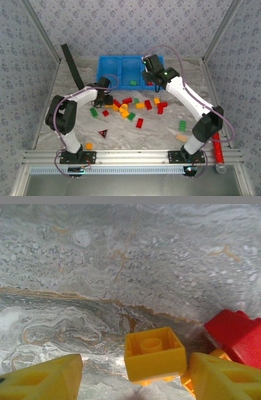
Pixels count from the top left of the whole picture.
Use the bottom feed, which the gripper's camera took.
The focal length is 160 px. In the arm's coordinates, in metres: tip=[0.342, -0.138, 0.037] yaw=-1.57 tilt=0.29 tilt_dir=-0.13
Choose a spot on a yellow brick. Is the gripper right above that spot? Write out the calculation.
Yellow brick: pixel (154, 353)
Where the gripper would land: (134, 362)
Offset right in the image: about 0.010 m
Offset up in the image: about 0.010 m
Image right, in the arm's axes = (cos(yaw), sin(yaw)) = (cos(-1.57), sin(-1.57)) = (0.001, -1.000)
Image up, in the arm's axes = (-sin(yaw), cos(yaw)) = (1.000, 0.001)
Move = offset right * image right + offset up * image up = 0.010 * (0.001, -1.000) + 0.010 * (1.000, 0.001) = (0.010, -0.010) m
New position = tip + move = (0.342, -0.138) + (0.010, -0.010) = (0.352, -0.148) m
Length of the move = sqrt(0.010^2 + (-0.010)^2) = 0.014 m
Lined up (within 0.02 m)? 0.014 < 0.02, so yes
